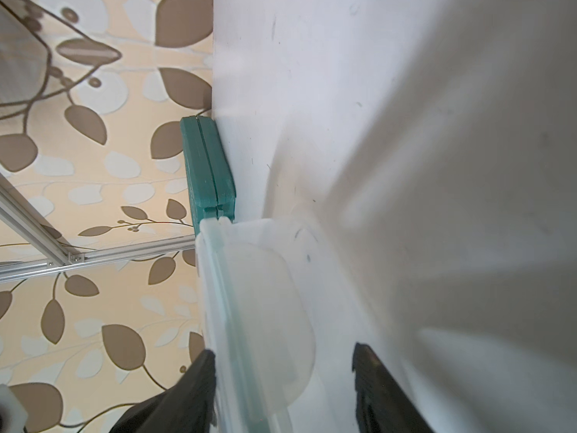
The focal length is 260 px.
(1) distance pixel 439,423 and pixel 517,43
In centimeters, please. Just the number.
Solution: 11.0
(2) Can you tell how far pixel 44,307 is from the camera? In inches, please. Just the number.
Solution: 28.1
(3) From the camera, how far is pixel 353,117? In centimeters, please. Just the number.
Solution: 10.8
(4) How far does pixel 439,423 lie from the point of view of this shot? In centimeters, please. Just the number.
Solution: 9.3
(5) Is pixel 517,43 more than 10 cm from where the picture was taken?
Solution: No
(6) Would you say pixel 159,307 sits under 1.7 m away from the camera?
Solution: Yes
